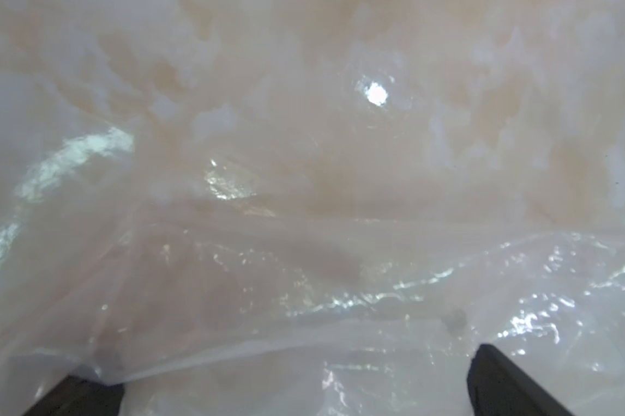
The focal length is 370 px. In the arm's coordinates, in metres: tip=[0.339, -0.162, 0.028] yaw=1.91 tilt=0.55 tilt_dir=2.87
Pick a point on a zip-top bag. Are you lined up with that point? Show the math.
Zip-top bag: at (292, 304)
Where the gripper would land: (280, 329)
Offset right in the image ≈ 0.004 m
Offset up in the image ≈ 0.007 m
Image right, in the arm's axes = (cos(yaw), sin(yaw)) = (cos(1.91), sin(1.91)) = (-0.333, 0.943)
Image up, in the arm's axes = (-sin(yaw), cos(yaw)) = (-0.943, -0.333)
Move = offset right * image right + offset up * image up = 0.004 * (-0.333, 0.943) + 0.007 * (-0.943, -0.333) = (-0.008, 0.001) m
New position = tip + move = (0.339, -0.162) + (-0.008, 0.001) = (0.331, -0.161) m
Distance to move = sqrt((-0.008)^2 + 0.001^2) = 0.008 m
Lined up (within 0.02 m)? 0.008 < 0.02, so yes
